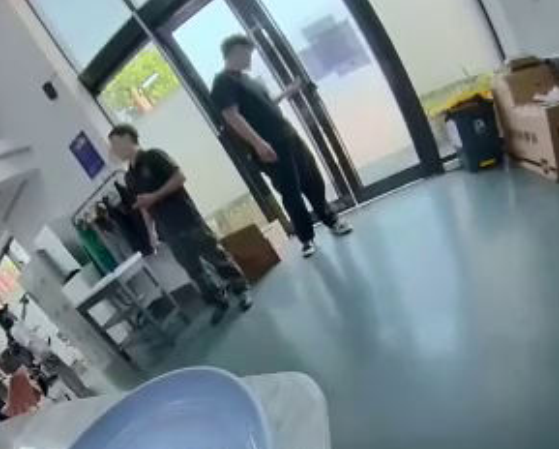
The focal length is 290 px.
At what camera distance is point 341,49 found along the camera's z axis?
96.80 inches

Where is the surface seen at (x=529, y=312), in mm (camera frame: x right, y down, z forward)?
(981, 271, 924)

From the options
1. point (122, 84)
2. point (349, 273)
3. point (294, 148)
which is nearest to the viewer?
point (349, 273)

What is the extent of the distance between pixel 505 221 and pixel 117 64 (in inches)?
136.77

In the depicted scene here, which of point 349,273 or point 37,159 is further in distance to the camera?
point 37,159

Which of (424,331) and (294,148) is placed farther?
(294,148)

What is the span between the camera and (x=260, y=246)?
2527 millimetres

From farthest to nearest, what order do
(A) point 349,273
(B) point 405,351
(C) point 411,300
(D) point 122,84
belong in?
(D) point 122,84, (A) point 349,273, (C) point 411,300, (B) point 405,351

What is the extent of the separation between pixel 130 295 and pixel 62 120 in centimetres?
211.1

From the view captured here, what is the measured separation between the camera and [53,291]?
3.00 meters

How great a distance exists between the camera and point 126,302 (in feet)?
7.93

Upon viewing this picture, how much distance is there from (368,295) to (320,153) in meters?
1.57

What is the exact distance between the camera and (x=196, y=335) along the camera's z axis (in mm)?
2108

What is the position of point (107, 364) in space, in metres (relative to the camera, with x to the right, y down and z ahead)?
(-2.115, 1.591, 2.910)

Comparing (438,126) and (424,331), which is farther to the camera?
(438,126)

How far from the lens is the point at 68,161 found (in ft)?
9.24

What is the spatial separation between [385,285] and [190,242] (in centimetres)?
135.0

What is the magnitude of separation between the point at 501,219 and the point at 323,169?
5.181ft

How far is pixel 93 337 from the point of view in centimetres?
313.7

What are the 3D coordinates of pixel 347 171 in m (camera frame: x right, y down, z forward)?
(0.614, -0.498, 2.753)

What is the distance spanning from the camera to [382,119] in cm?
258.6

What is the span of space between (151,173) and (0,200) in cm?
295.9

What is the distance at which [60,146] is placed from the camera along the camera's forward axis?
2773 mm
